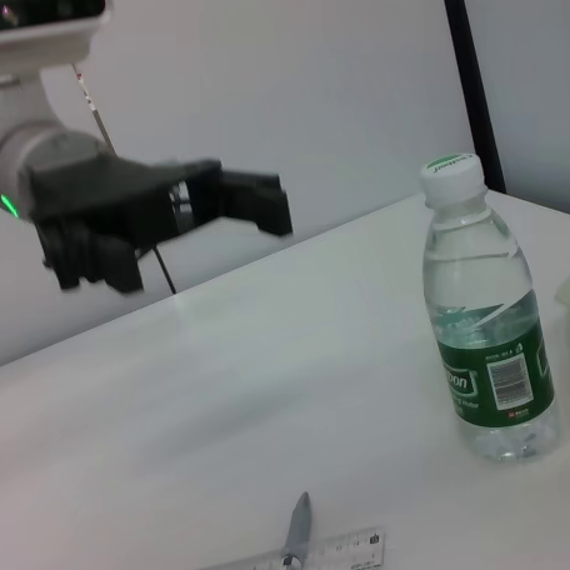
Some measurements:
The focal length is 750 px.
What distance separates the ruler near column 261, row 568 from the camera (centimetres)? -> around 41.6 cm
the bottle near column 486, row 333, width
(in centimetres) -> around 5.8 cm
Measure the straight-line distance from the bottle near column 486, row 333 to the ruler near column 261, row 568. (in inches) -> around 7.0 in
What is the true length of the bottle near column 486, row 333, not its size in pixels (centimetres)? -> around 17.6 cm
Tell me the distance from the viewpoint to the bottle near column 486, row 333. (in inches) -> around 15.8 in
